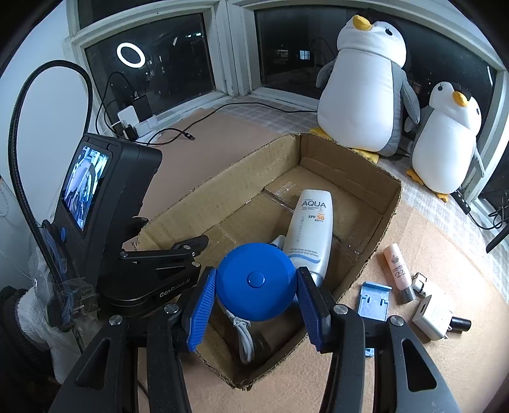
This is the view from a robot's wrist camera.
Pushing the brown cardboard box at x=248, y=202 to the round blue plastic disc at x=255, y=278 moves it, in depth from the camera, closer
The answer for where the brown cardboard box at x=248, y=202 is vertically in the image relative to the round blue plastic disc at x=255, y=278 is up.
